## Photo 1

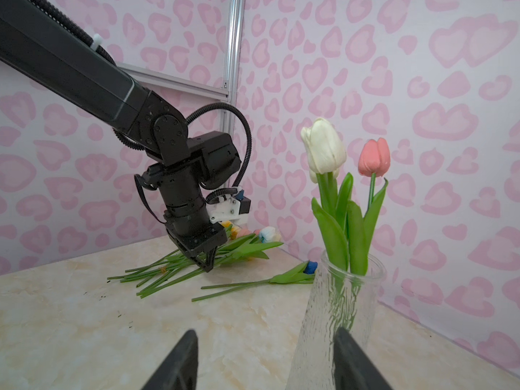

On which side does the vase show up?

right

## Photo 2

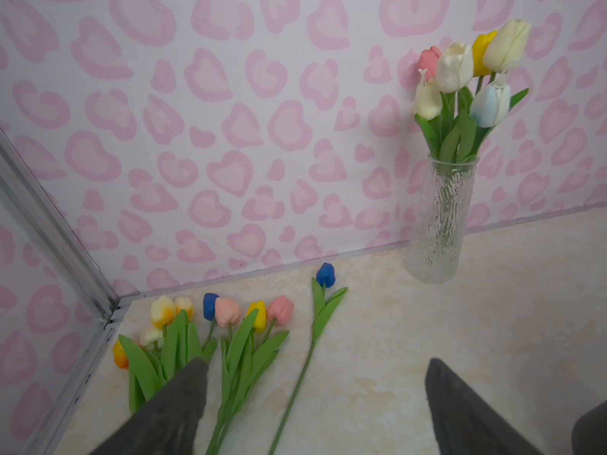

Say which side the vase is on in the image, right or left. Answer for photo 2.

right

